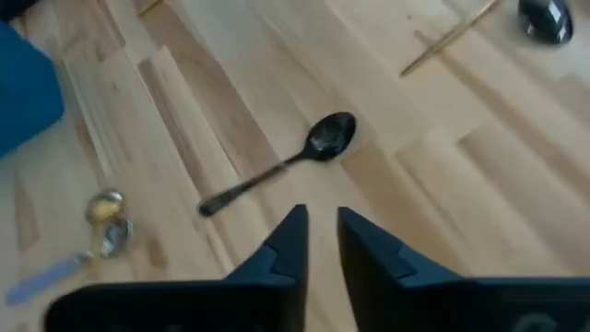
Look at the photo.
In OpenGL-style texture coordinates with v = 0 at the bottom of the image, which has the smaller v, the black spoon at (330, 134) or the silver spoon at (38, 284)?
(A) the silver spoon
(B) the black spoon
A
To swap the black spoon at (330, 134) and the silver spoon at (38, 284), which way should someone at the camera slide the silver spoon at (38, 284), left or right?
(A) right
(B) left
A
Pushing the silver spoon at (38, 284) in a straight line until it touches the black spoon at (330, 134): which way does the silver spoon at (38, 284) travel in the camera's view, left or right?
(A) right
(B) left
A
